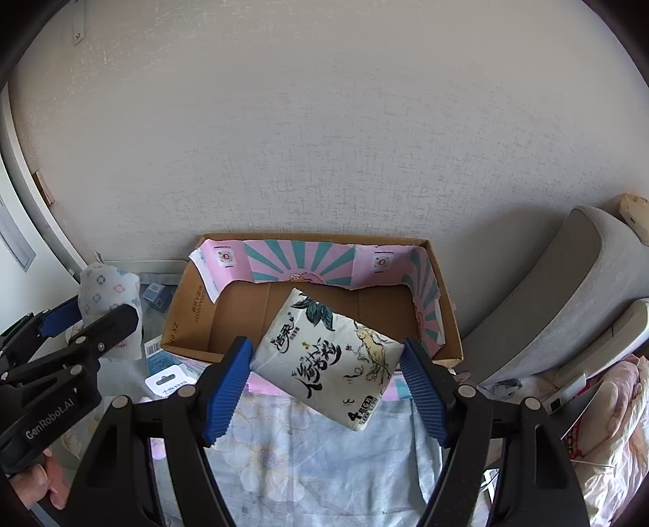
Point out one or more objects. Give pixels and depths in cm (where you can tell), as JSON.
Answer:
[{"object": "white tissue pack", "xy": [329, 361], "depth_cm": 10.3}, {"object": "grey chair", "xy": [568, 292]}, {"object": "hat", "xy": [108, 292]}, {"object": "open cardboard box", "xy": [444, 300], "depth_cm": 26.1}]

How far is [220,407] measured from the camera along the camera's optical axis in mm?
73

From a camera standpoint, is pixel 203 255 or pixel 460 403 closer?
pixel 460 403

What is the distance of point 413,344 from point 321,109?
21.0 cm

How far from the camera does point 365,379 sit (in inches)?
3.92

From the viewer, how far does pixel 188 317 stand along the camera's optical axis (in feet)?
0.870

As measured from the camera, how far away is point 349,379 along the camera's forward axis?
10.0cm

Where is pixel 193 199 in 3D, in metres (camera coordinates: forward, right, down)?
(0.256, -0.153, -0.086)

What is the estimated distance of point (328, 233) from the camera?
317 mm

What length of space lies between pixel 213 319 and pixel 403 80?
36.4 cm

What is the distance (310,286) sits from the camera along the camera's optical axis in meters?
0.360

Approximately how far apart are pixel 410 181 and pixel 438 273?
4.49 inches

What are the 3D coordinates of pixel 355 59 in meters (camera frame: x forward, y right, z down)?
(0.156, 0.027, -0.184)

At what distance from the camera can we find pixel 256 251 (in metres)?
0.306

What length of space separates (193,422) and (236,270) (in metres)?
0.282

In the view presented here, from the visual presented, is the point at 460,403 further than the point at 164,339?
No

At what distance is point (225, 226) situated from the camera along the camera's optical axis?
0.291 m

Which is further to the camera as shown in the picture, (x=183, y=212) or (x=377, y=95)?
(x=183, y=212)
